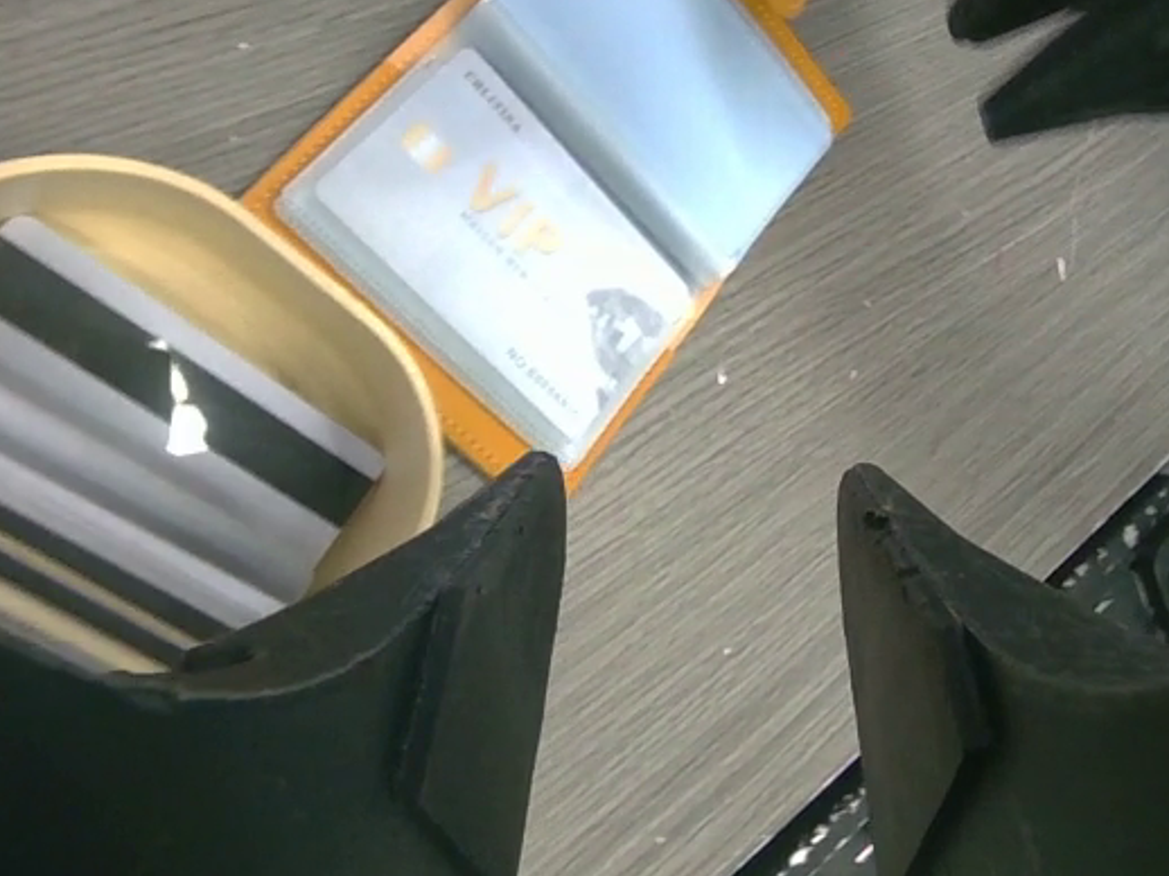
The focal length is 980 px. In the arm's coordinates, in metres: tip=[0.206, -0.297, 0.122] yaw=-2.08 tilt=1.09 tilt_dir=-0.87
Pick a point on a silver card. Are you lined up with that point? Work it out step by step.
Silver card: pixel (443, 206)
Spot straight below the gripper: (458, 471)
Gap right in the picture ~ -0.010 m
Gap up in the picture ~ 0.062 m
Picture right, in the arm's axes = (cos(yaw), sin(yaw)) = (cos(-2.08), sin(-2.08)) = (-0.487, -0.873)
Picture up, in the arm's axes = (-sin(yaw), cos(yaw)) = (0.873, -0.487)
Move = gap right * picture right + gap up * picture up = -0.010 * (-0.487, -0.873) + 0.062 * (0.873, -0.487) = (0.059, -0.021) m
Goal = tip + move = (0.206, -0.297) + (0.059, -0.021) = (0.265, -0.318) m
Length of the move = sqrt(0.059**2 + (-0.021)**2) = 0.063 m
Lined up (within 0.02 m)? 0.063 >= 0.02, so no
